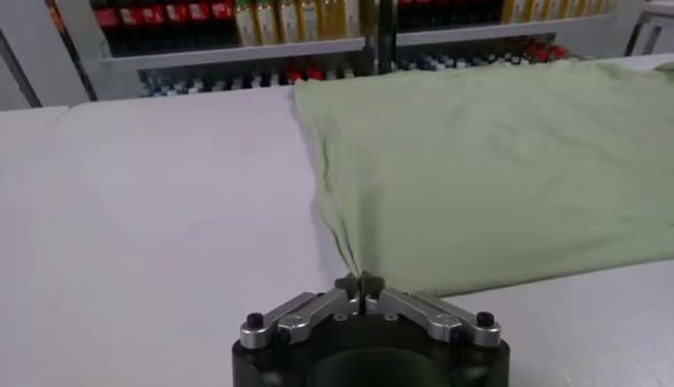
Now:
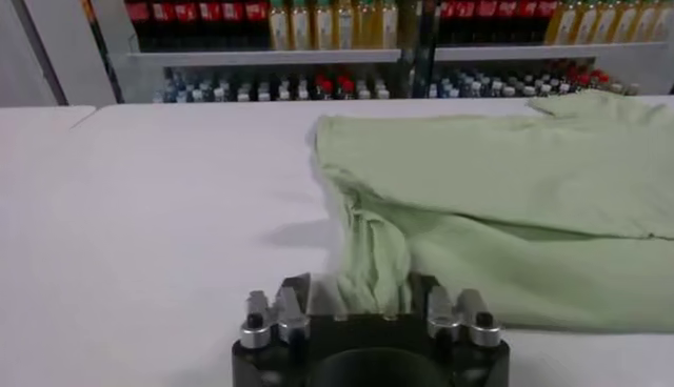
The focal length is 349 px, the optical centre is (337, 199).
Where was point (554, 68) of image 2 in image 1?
[515, 47]
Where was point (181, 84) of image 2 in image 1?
[156, 86]
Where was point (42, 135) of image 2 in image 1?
[21, 133]
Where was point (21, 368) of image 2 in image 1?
[20, 300]
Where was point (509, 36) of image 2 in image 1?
[467, 17]
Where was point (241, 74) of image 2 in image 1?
[214, 72]
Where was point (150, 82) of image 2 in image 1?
[125, 86]
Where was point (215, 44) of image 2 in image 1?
[185, 45]
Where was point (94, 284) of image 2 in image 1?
[75, 241]
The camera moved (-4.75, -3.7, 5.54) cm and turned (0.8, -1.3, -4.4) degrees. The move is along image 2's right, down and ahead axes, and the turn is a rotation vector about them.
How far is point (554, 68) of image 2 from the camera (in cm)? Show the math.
In image 1: (515, 47)
Lens distortion: small
Corrected for the turn = (515, 47) rotated by (-0.8, 1.3, 4.4) degrees = (535, 65)
Parallax in x = 535 - 554 = -19 px
Pixels from centre = 535 - 337 = 198 px
Depth = (focal length * move right - pixels from centre * move ahead) / parallax = (349 * (-4.75) - 198 * 5.54) / (-19) = (-1657.75 - 1096.92) / (-19) = -2754.67 / (-19) = 145.0 cm
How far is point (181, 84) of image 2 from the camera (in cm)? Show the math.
In image 1: (156, 86)
Lens distortion: small
Corrected for the turn = (156, 86) rotated by (-0.8, 1.3, 4.4) degrees = (176, 80)
Parallax in x = 176 - 181 = -5 px, too small to triangulate
Depth ~ 130.8 cm
